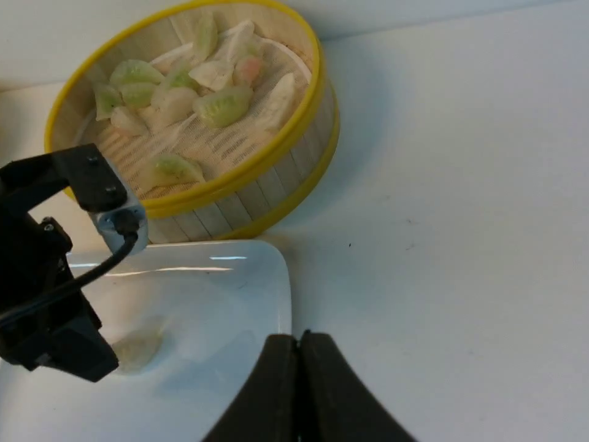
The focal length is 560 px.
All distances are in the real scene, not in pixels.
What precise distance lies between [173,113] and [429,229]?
0.254 m

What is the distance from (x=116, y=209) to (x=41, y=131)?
39.3cm

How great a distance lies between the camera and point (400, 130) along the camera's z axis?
1.563ft

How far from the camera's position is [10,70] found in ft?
2.139

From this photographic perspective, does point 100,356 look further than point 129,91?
No

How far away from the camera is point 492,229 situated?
0.398 m

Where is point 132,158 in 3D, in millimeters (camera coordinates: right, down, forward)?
(-147, -57, 502)

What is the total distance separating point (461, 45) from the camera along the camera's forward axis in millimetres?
515

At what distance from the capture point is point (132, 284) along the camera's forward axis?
1.489 ft

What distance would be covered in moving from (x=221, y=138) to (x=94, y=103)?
15.2cm

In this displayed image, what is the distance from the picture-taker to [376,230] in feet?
1.392

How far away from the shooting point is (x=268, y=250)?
41.5cm

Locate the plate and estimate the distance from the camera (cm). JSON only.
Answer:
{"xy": [219, 294], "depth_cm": 42.4}

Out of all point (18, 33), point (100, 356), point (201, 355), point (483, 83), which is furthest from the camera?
point (18, 33)

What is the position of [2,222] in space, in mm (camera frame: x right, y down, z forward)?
(-152, 1, 288)

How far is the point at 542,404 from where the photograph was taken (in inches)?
12.74

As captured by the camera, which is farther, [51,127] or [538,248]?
[51,127]

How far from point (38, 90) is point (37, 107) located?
0.033 m
